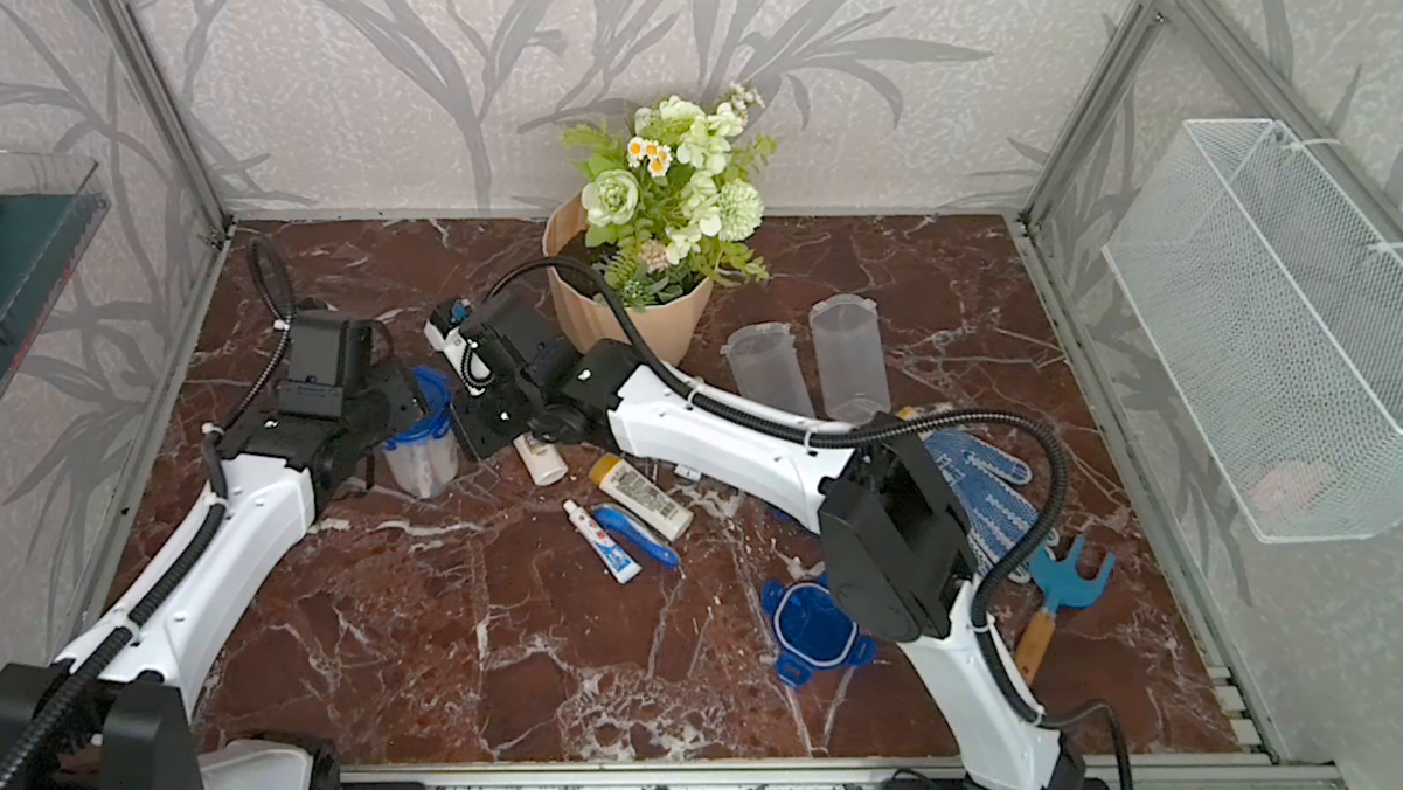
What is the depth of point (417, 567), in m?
0.909
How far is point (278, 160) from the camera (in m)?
1.200
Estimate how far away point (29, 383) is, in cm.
88.4
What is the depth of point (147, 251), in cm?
110.5
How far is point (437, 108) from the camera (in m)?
1.135
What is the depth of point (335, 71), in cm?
109.4
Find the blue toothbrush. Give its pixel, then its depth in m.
(611, 519), 0.927 m
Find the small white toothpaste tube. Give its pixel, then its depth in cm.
(623, 568), 89.9 cm
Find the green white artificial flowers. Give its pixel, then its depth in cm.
(668, 208), 86.0 cm
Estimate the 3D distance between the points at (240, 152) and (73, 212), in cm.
46.5
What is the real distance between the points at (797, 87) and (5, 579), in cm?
103.8
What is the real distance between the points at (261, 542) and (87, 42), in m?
0.714
